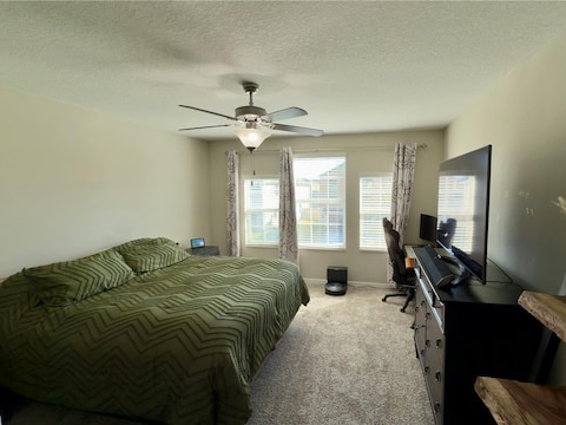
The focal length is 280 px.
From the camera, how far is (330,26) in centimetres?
143

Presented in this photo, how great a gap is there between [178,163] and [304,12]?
3485 millimetres

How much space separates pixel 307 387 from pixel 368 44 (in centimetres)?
241

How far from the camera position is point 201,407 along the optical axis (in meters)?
1.60

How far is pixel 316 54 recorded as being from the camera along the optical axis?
173 cm

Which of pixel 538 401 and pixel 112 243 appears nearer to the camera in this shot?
pixel 538 401

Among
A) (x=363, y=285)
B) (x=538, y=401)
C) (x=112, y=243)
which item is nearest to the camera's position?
(x=538, y=401)

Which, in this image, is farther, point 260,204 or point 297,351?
point 260,204

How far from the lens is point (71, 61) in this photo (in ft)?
6.41

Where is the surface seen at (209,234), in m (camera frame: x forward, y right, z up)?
(5.13, -1.26, -0.39)

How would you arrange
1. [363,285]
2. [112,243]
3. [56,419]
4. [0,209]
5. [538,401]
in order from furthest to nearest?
[363,285]
[112,243]
[0,209]
[56,419]
[538,401]

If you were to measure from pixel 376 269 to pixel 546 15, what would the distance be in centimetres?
354

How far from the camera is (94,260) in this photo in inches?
107

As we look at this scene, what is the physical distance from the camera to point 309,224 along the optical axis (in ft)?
15.1

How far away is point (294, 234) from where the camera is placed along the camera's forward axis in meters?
4.50

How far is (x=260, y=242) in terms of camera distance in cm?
490

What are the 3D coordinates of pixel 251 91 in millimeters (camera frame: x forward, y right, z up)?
(2229, -227, 942)

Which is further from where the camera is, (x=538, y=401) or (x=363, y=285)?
(x=363, y=285)

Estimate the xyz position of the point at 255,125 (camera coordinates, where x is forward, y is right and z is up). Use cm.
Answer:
(234, -21, 71)

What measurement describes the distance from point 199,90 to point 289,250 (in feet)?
9.19

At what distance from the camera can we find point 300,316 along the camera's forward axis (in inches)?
132

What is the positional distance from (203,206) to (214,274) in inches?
91.3

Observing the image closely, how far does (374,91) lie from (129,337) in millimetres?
2550
